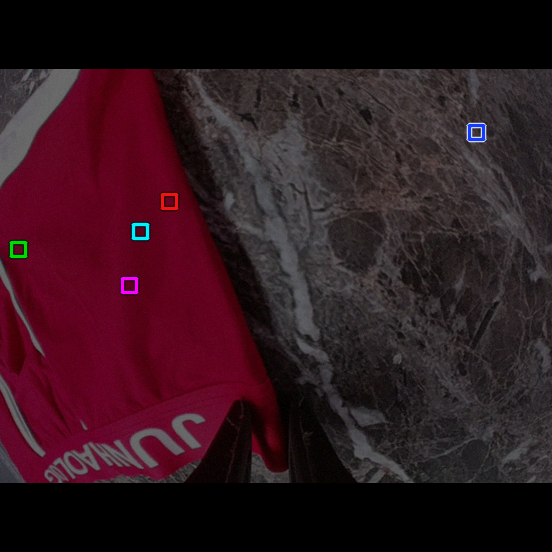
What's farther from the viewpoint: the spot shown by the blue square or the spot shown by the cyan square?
I'd go with the spot shown by the cyan square.
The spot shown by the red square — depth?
It's roughly 8.6 cm from the lens.
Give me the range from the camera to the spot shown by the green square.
I'd estimate 11.2 cm.
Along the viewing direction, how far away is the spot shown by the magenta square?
9.5 cm or so.
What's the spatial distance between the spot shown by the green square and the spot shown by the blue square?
The distance is about 19.3 cm.
